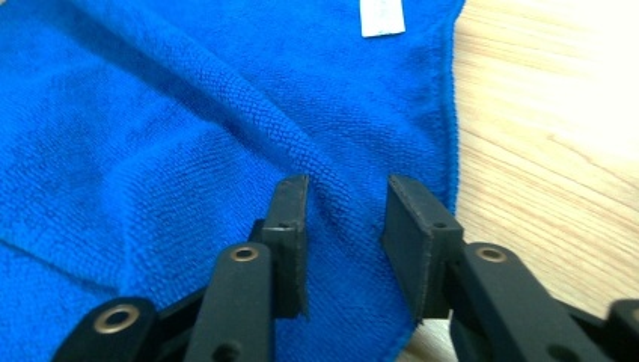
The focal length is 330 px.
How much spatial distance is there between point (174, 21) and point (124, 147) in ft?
0.281

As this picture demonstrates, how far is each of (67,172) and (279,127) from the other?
0.073m

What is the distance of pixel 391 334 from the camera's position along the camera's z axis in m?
0.082

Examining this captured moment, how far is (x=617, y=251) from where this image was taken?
10.5 cm

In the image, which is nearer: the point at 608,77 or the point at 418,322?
the point at 418,322

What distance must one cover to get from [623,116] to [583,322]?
0.115 m

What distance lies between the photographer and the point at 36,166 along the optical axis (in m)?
0.105

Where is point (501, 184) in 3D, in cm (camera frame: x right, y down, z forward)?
(6.7, 0.1, 11.9)

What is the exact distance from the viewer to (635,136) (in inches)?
5.00

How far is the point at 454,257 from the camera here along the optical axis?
72mm

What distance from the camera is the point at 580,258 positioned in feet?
0.342

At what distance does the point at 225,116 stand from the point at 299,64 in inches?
1.70

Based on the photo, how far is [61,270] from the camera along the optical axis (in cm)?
9.3

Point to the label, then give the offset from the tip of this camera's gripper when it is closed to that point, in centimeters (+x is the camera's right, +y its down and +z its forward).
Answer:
(382,17), offset (2.3, -9.0, 4.9)

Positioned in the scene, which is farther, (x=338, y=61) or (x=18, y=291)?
(x=338, y=61)

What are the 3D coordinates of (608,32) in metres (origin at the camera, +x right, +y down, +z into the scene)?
(0.141, -0.073, 0.159)

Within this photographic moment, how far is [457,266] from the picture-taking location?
0.071 meters
